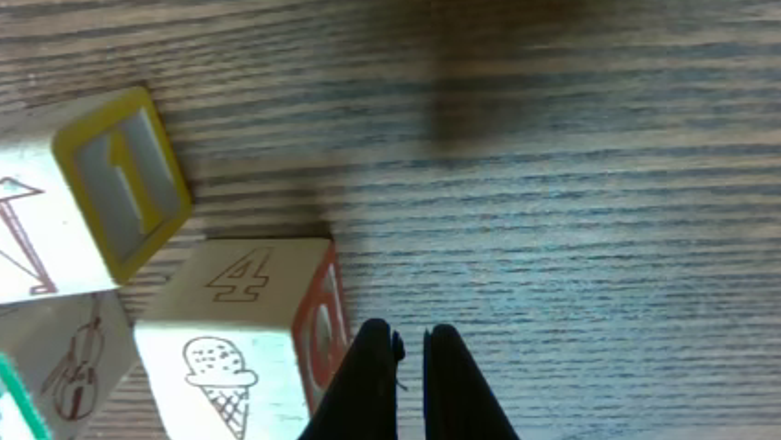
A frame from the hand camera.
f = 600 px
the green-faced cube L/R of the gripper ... Left
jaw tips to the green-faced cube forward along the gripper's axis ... 12 mm
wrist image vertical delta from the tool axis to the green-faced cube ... Down 18 mm
